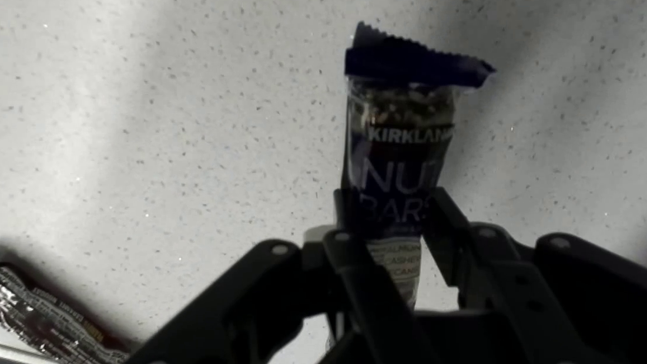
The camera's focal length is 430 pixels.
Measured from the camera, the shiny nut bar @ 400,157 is 13.8 cm away.
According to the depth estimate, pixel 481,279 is 10.7 cm from the camera.
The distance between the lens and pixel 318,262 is 12.5 cm.
